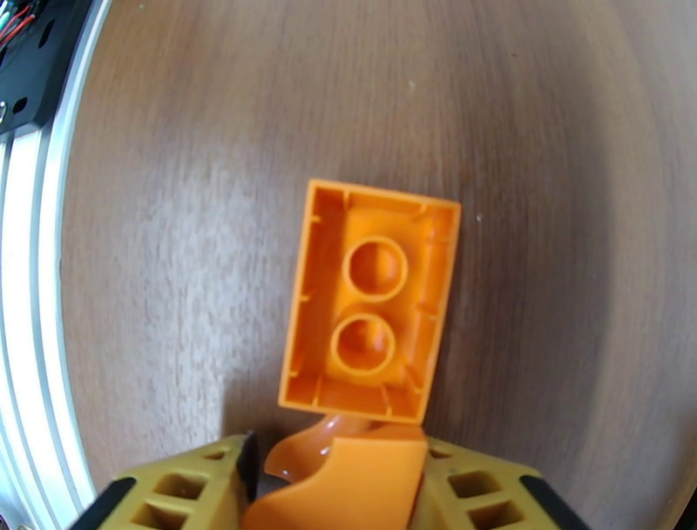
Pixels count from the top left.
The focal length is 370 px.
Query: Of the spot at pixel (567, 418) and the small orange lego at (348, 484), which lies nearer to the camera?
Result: the small orange lego at (348, 484)
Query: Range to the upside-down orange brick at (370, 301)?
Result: approx. 7.7 centimetres
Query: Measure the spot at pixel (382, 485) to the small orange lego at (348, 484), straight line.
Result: approx. 0.7 centimetres
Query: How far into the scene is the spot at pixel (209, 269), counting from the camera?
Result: approx. 9.6 centimetres
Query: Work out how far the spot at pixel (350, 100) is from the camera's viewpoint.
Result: approx. 9.4 centimetres
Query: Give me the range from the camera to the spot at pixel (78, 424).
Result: approx. 10.0 centimetres
